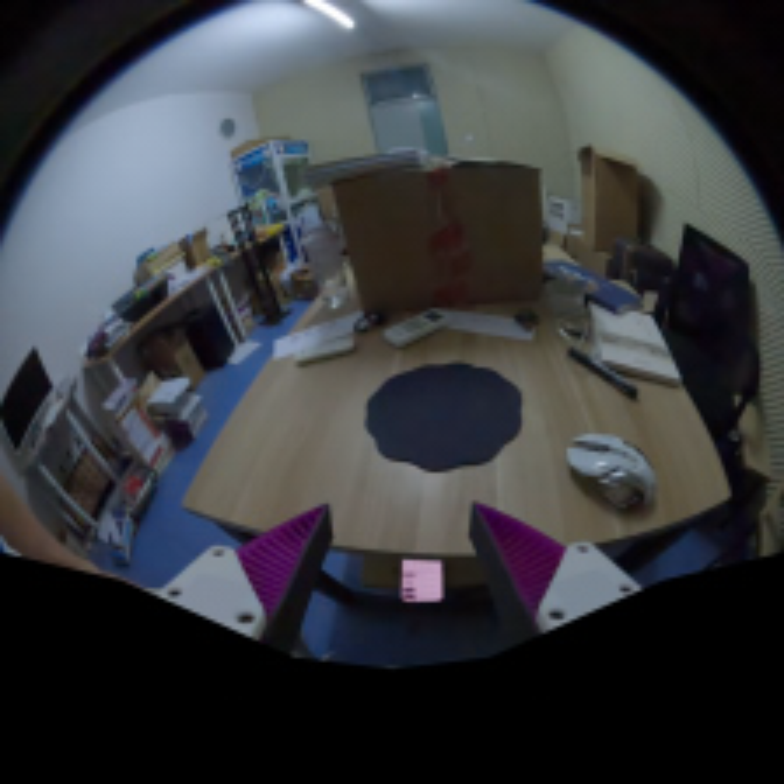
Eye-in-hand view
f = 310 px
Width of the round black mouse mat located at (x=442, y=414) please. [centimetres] 21.3cm
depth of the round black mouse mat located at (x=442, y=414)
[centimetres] 40.9cm
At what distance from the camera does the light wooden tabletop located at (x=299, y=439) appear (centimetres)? 42.1cm
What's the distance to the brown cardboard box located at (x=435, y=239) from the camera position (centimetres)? 55.1cm
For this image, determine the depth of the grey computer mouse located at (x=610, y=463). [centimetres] 25.6cm
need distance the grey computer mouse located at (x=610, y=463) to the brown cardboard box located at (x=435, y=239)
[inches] 19.7in
